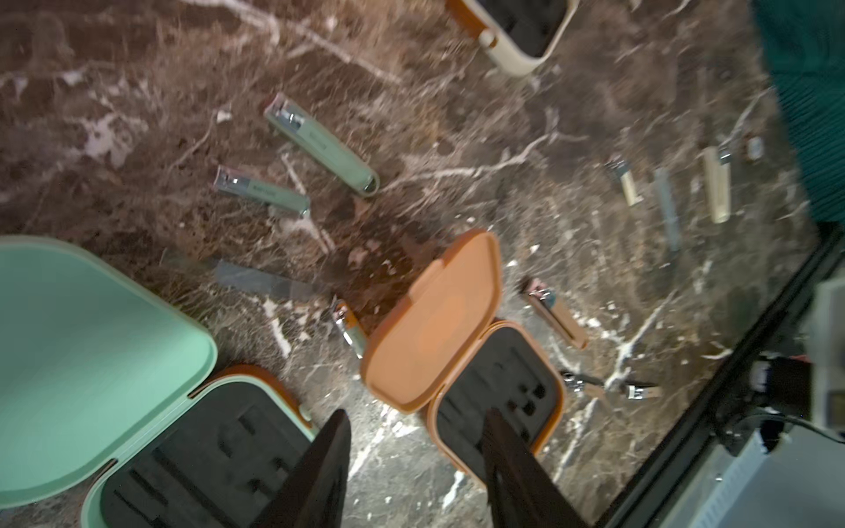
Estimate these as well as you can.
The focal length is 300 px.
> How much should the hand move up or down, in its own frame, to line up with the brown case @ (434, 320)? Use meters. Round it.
The up/down move of the end effector in its own frame that lines it up with the brown case @ (434, 320) is 0.02 meters down.
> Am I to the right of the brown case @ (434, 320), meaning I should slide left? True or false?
false
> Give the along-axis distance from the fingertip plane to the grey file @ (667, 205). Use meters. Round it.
Close to 0.26 meters.
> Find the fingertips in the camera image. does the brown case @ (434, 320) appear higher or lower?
The brown case @ (434, 320) is higher in the camera image.
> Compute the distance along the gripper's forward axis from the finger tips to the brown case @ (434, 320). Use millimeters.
77 millimeters more.
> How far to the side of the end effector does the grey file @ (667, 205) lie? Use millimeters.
289 millimeters right to line up with the grey file @ (667, 205).
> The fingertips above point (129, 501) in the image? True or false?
True.
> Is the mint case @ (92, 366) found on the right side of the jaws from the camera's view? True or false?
false
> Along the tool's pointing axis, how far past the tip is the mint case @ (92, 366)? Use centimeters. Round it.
Estimated 4 centimeters.
